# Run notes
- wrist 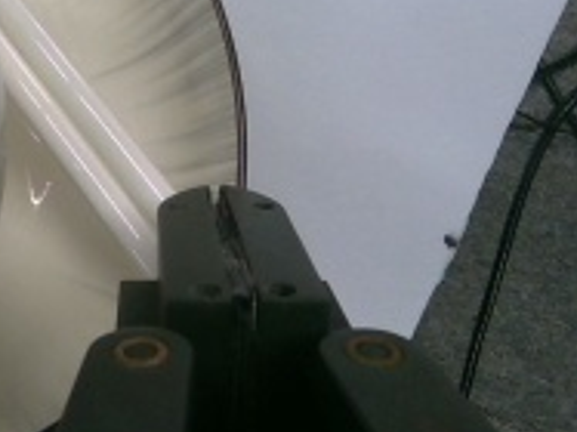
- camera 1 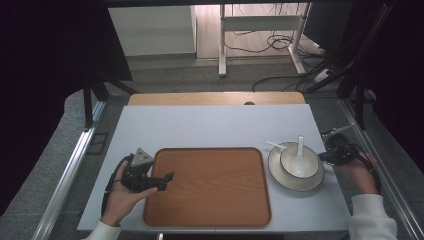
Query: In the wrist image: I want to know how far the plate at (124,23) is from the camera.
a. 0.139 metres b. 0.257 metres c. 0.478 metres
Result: a.
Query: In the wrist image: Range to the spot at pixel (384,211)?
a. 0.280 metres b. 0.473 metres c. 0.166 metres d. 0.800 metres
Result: c.
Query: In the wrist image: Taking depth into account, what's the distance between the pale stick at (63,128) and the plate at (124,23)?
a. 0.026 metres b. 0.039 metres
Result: a.
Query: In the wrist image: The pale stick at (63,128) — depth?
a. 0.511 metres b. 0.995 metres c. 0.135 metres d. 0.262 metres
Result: c.
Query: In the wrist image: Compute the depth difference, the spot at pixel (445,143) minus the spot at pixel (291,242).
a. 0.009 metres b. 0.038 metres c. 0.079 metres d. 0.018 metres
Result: c.
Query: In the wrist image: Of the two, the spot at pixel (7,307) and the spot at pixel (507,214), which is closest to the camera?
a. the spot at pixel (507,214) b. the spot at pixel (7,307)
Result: b.
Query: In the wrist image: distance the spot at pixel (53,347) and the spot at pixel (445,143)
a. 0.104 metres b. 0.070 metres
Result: a.
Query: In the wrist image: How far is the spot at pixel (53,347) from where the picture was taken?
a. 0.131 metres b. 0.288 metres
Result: a.
